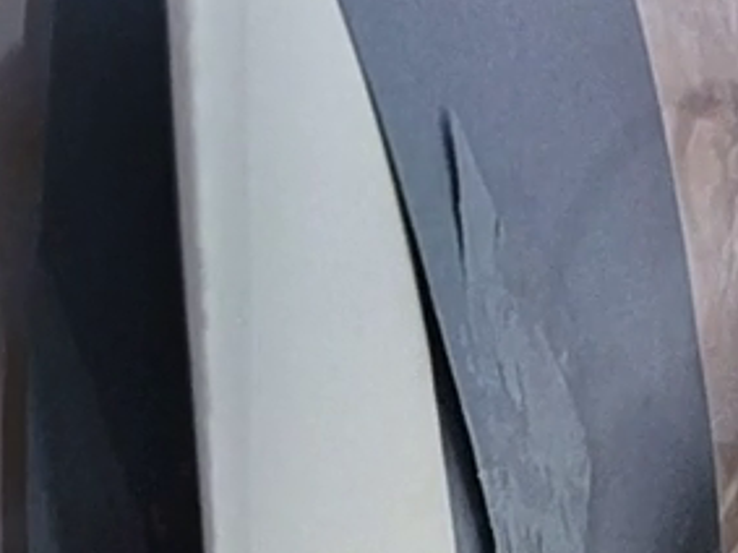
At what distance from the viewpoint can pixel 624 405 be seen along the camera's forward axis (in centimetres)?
17.2

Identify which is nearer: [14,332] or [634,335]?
[14,332]

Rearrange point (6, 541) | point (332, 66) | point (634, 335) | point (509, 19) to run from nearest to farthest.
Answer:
point (6, 541)
point (332, 66)
point (509, 19)
point (634, 335)

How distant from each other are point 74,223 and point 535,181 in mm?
82

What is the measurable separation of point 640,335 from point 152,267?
0.348ft

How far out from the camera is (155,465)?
4.07 inches

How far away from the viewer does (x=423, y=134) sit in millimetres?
132

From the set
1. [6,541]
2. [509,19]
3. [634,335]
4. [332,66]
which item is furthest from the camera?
[634,335]

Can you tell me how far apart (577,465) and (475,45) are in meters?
0.074

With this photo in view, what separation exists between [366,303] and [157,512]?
38mm

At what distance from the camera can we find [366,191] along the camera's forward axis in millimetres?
122

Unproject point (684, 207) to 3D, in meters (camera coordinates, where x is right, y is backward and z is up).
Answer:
(0.071, -0.198, 0.014)

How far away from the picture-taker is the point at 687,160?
7.86 inches

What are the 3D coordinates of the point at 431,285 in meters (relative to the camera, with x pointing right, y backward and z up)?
(0.009, -0.131, -0.001)

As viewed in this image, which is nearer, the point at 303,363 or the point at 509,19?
the point at 303,363

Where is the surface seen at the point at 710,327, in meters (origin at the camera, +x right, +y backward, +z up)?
(0.080, -0.206, -0.013)

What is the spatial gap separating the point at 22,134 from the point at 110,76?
1.3cm

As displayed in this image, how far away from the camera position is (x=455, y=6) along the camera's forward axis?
141mm

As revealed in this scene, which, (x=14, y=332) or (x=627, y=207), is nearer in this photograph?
(x=14, y=332)

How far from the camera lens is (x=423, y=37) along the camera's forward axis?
13.4cm

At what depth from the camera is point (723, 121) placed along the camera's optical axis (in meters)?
0.216

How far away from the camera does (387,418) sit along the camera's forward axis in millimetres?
123

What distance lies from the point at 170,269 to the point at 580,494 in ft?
0.299
